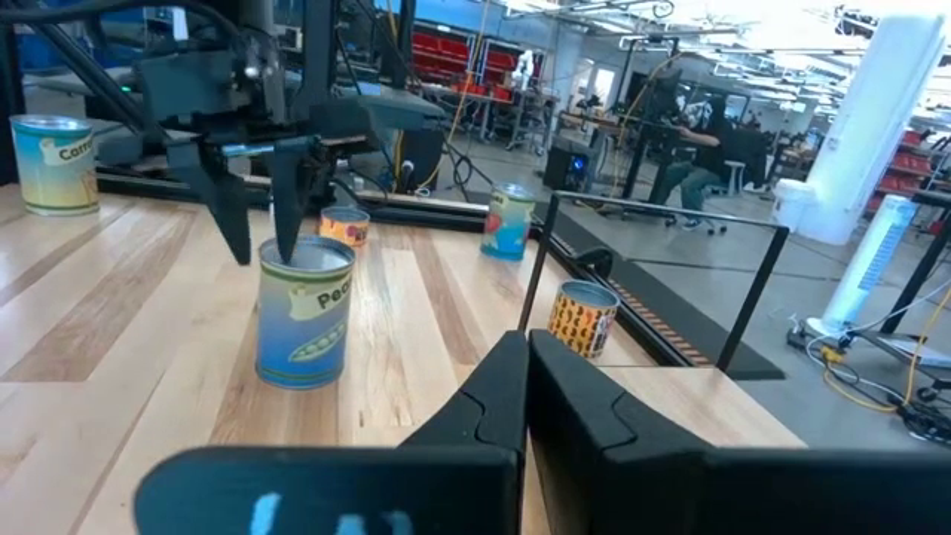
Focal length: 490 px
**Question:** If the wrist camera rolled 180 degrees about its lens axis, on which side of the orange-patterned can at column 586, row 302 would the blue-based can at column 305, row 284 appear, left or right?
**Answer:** right

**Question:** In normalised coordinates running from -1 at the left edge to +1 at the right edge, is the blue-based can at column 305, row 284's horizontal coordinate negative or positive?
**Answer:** negative

